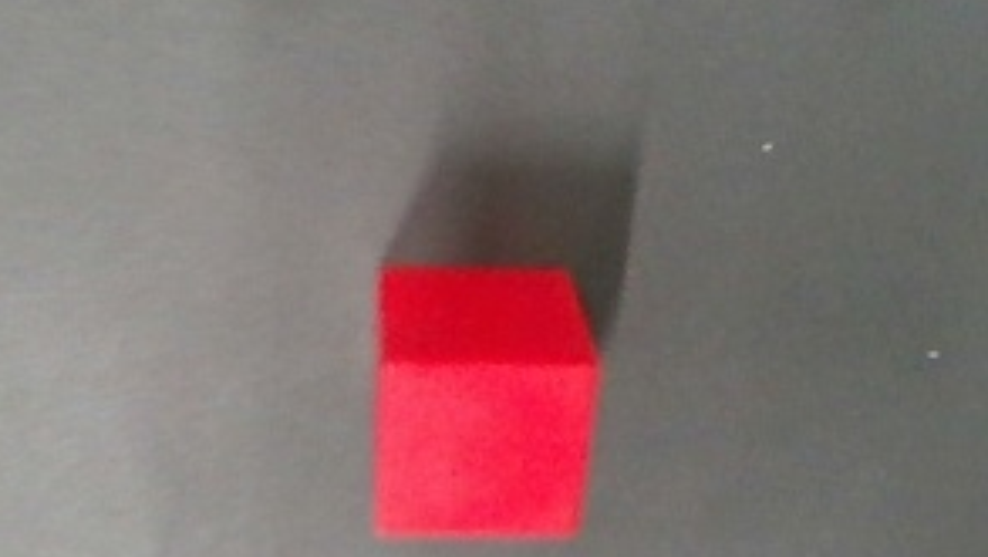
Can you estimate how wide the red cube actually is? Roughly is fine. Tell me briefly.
About 36 millimetres.
